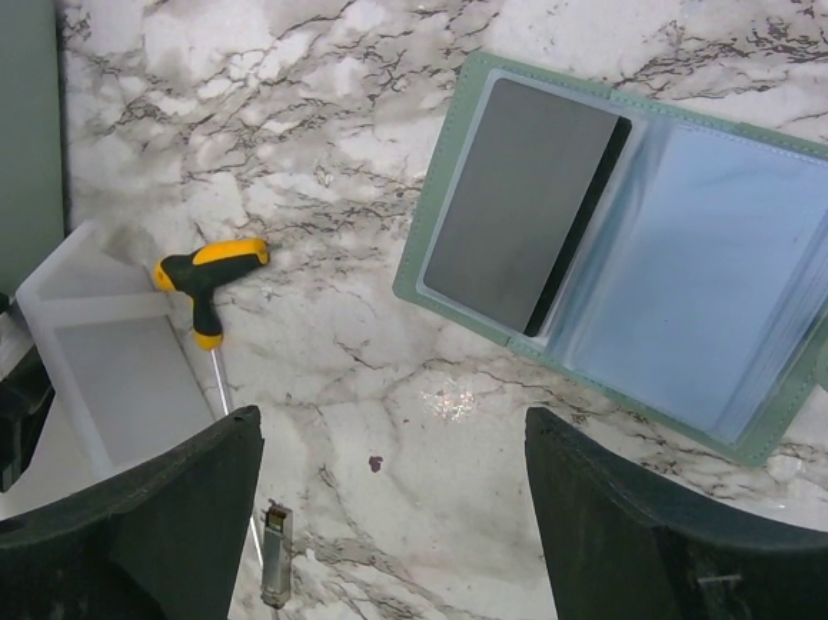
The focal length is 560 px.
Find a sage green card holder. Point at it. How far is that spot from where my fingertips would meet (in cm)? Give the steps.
Where the fingertips would meet: at (391, 420), depth ~ 14.9 cm
Sage green card holder: at (664, 253), depth ~ 20.2 cm
Forward = object depth - fingertip depth = 20.2 - 14.9 = 5.3 cm
Right of the fingertips ~ 9.7 cm
Down from the fingertips ~ -5.3 cm
Total distance = sqrt(forward**2 + right**2 + down**2) = sqrt(5.3**2 + 9.7**2 + (-5.3)**2) = 12.3 cm
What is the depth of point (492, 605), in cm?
26.1
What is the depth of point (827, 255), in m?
0.179
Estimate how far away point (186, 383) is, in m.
0.325
